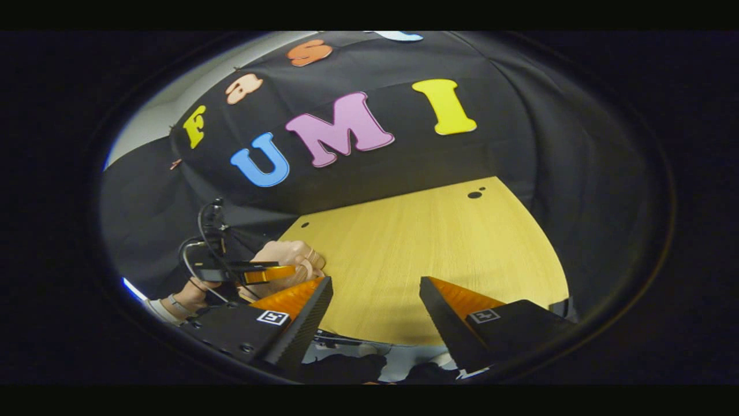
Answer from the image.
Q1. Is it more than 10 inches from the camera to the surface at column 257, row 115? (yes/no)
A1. yes

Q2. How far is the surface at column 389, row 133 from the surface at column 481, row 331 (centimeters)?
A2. Straight line: 71 centimeters.

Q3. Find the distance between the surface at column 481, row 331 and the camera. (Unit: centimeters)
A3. About 5 centimeters.

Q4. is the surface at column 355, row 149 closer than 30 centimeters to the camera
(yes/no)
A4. no

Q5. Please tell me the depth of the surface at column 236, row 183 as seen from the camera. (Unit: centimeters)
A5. 68 centimeters or so.

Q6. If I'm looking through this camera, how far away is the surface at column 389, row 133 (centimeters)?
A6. The surface at column 389, row 133 sits about 60 centimeters away.

